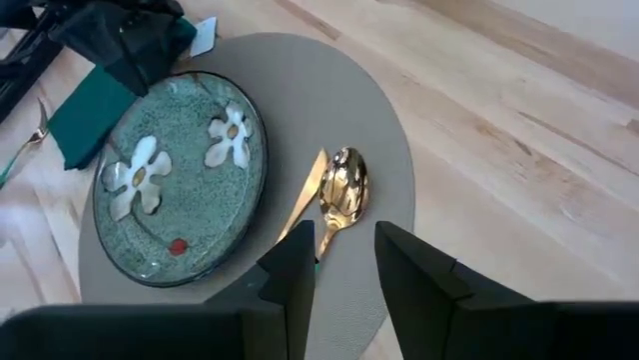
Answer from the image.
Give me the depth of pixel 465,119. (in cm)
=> 25.2 cm
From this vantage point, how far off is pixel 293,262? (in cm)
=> 7.4 cm
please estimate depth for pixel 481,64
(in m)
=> 0.259 m
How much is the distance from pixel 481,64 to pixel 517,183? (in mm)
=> 101 mm
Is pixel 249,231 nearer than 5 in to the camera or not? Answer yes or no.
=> no
